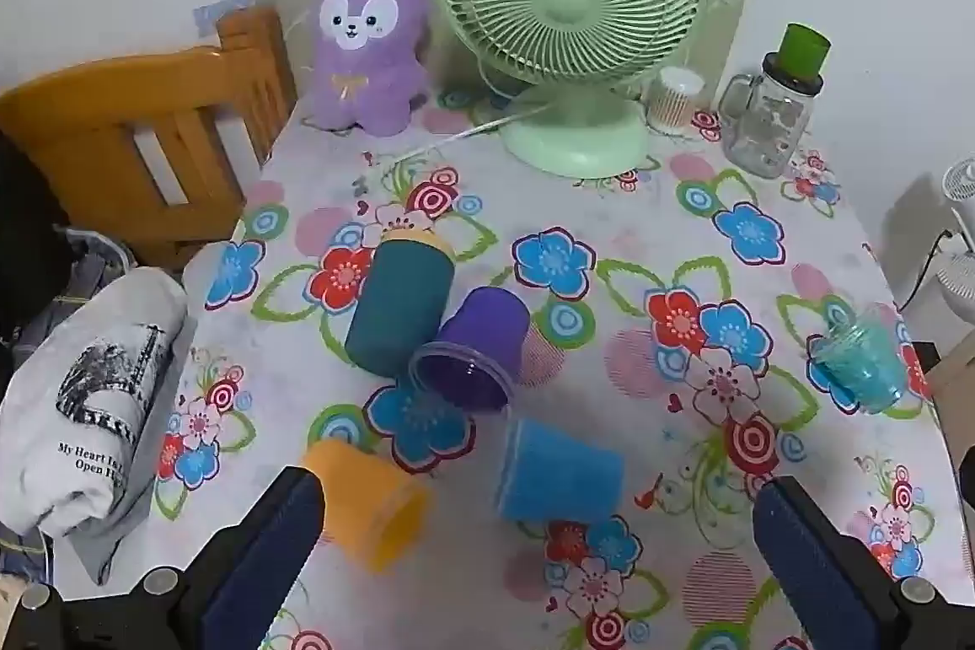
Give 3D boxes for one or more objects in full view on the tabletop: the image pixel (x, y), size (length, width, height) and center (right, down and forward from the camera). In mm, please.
blue cup: [548, 475]; [77, 54, 71]; [46, 107, 322] mm
purple cup: [473, 362]; [76, 74, 76]; [-9, 15, 378] mm
blue cup: [860, 354]; [103, 69, 68]; [327, 32, 374] mm

